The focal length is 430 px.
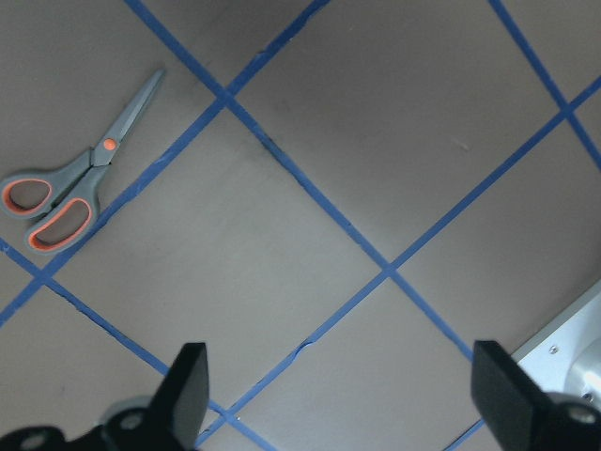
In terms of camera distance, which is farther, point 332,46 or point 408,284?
point 408,284

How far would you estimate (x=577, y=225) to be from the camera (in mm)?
446

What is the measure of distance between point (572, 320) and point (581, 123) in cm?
20.5

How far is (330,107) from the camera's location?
382 millimetres

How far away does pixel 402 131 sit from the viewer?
39.7 centimetres

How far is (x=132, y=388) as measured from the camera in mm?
421

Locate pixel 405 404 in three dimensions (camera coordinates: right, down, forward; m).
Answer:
(0.109, 0.195, 0.470)

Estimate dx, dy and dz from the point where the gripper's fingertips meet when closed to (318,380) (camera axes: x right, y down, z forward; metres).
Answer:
(0.003, 0.103, 0.290)

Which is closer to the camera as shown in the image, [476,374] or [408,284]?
[476,374]

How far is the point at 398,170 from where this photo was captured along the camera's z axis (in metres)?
0.406

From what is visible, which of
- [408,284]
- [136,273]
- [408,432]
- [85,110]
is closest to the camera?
[85,110]

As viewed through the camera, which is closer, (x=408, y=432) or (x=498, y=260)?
(x=498, y=260)

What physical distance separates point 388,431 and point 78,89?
1.489ft

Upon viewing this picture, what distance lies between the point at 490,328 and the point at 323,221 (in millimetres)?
221

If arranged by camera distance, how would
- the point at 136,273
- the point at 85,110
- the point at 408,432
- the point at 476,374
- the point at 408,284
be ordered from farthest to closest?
the point at 408,432, the point at 408,284, the point at 136,273, the point at 85,110, the point at 476,374

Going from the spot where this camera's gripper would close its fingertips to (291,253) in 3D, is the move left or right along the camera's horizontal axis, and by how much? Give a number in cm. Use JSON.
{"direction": "left", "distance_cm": 2.4}

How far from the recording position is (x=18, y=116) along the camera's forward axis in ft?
1.167

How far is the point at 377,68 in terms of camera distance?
0.379 metres

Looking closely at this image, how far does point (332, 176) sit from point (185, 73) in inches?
6.04

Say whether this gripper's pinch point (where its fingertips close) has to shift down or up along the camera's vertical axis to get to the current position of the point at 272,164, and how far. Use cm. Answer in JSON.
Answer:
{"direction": "up", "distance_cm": 11.2}

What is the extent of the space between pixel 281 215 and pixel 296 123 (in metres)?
0.084

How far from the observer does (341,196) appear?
40.5cm

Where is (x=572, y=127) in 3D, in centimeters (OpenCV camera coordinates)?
(25.8, -9.4, 41.8)

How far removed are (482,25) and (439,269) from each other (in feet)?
0.748

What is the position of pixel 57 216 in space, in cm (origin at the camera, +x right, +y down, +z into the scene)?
(-20.5, -0.7, 36.0)

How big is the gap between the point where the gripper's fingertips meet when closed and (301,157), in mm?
259

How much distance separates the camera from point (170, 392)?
116 millimetres
